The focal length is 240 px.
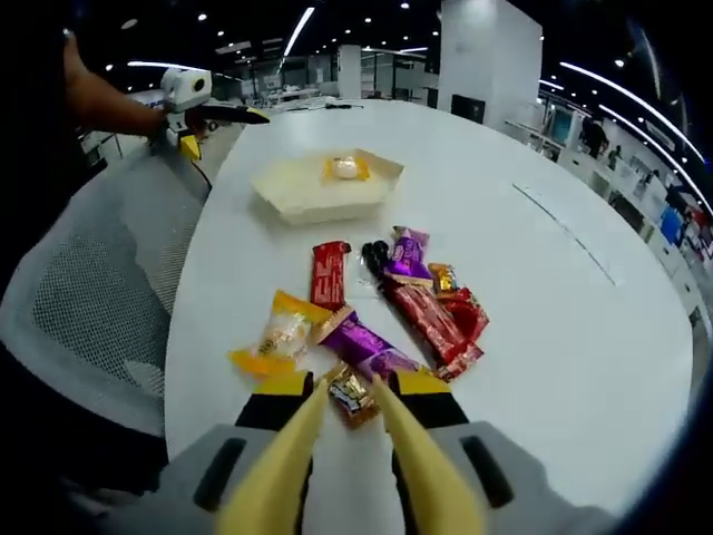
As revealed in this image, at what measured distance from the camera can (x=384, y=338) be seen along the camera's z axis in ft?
0.559

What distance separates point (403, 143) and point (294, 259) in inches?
18.43

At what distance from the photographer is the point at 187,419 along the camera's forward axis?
0.115m

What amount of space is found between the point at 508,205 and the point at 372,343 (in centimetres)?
33.7

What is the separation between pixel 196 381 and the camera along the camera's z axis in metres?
0.138

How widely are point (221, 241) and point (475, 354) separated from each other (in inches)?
11.46

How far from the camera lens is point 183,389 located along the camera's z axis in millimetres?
132

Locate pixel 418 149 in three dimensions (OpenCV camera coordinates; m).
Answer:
(0.154, -0.283, 0.487)

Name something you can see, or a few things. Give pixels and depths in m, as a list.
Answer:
- cream hexagonal tray [292, 198]: 0.310 m
- red bar [326, 273]: 0.199 m
- yellow wrapped snack [347, 167]: 0.333 m
- small gold-brown candy [354, 398]: 0.133 m
- yellow packet [279, 340]: 0.149 m
- dark red packet [437, 321]: 0.166 m

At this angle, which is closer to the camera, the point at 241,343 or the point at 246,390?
the point at 246,390

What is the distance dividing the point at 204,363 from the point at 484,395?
21.4 cm

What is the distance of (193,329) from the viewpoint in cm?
17.1

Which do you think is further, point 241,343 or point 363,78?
point 363,78

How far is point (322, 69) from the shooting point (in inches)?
166.43

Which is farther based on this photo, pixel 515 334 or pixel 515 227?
pixel 515 227

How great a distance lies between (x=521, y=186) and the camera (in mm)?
383

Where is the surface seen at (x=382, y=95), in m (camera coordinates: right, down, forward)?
(0.776, -4.530, 4.823)

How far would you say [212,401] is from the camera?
0.424 ft
